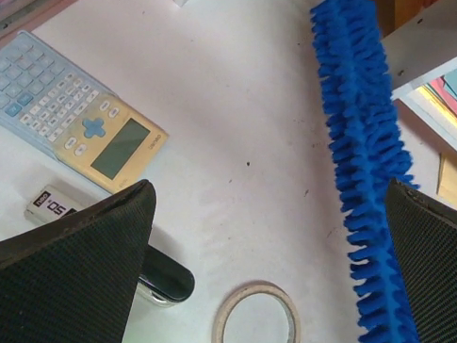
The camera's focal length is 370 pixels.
1. How much further along its pointing direction must the tool tip go to reach the level of the tape roll at 259,287?
[a] 1.1cm [b] 2.3cm [c] 4.6cm
c
2. Does the tape roll at 259,287 appear on the left or right relative to the tool tip?
[a] right [b] left
b
3. Operator check: the calculator at 26,88 left or right of TCP?
[a] left [b] right
a
4. How far into the scene is the calculator at 26,88, counting from the camera?
[a] 32.1cm [b] 16.4cm [c] 62.8cm [d] 8.4cm
a
